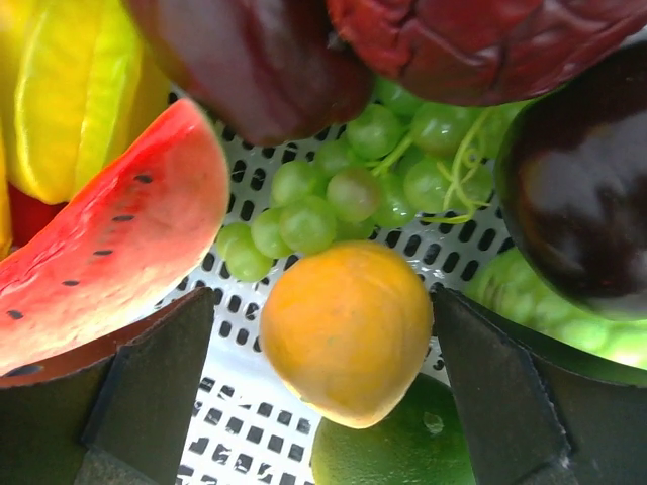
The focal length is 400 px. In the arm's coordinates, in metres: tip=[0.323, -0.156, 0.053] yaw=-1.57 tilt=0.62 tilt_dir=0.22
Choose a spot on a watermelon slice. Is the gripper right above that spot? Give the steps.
Watermelon slice: at (143, 224)
Spot straight below the gripper: (322, 298)
Error right in the picture ~ -0.061 m
Error up in the picture ~ 0.029 m
Picture right, in the arm's axes = (cos(yaw), sin(yaw)) = (cos(-1.57), sin(-1.57)) = (0.001, -1.000)
Picture up, in the arm's axes = (-sin(yaw), cos(yaw)) = (1.000, 0.001)
Move = error right * picture right + error up * picture up = -0.061 * (0.001, -1.000) + 0.029 * (1.000, 0.001) = (0.029, 0.061) m
New position = tip + move = (0.323, -0.156) + (0.029, 0.061) = (0.352, -0.095) m
Distance to move = sqrt(0.029**2 + 0.061**2) = 0.068 m
Lined up (within 0.02 m)? 0.068 >= 0.02, so no
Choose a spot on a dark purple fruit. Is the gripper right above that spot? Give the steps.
Dark purple fruit: at (571, 166)
Spot straight below the gripper: (322, 298)
Error right in the picture ~ 0.061 m
Error up in the picture ~ 0.052 m
Picture right, in the arm's axes = (cos(yaw), sin(yaw)) = (cos(-1.57), sin(-1.57)) = (0.001, -1.000)
Picture up, in the arm's axes = (-sin(yaw), cos(yaw)) = (1.000, 0.001)
Move = error right * picture right + error up * picture up = 0.061 * (0.001, -1.000) + 0.052 * (1.000, 0.001) = (0.052, -0.061) m
New position = tip + move = (0.323, -0.156) + (0.052, -0.061) = (0.375, -0.217) m
Distance to move = sqrt(0.052**2 + (-0.061)**2) = 0.080 m
Lined up (within 0.02 m)? 0.080 >= 0.02, so no
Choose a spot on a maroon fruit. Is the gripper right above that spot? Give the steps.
Maroon fruit: at (466, 53)
Spot straight below the gripper: (322, 298)
Error right in the picture ~ 0.036 m
Error up in the picture ~ 0.072 m
Picture right, in the arm's axes = (cos(yaw), sin(yaw)) = (cos(-1.57), sin(-1.57)) = (0.001, -1.000)
Picture up, in the arm's axes = (-sin(yaw), cos(yaw)) = (1.000, 0.001)
Move = error right * picture right + error up * picture up = 0.036 * (0.001, -1.000) + 0.072 * (1.000, 0.001) = (0.072, -0.036) m
New position = tip + move = (0.323, -0.156) + (0.072, -0.036) = (0.395, -0.192) m
Distance to move = sqrt(0.072**2 + (-0.036)**2) = 0.080 m
Lined up (within 0.02 m)? 0.080 >= 0.02, so no
